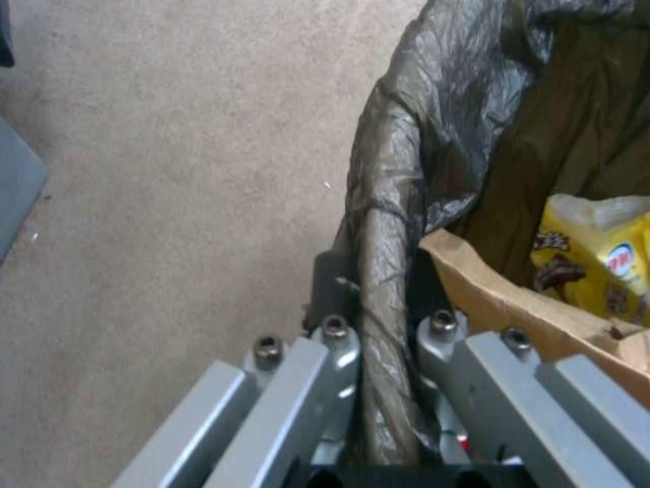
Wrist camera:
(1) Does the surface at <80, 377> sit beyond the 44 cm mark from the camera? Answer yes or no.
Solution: No
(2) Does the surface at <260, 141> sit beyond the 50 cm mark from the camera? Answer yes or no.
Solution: No
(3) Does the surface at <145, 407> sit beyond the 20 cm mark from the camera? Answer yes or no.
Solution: Yes
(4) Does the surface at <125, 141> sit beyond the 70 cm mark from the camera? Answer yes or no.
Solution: No
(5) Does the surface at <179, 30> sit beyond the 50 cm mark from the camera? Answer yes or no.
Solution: No
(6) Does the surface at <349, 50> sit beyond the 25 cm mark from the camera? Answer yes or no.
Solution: Yes
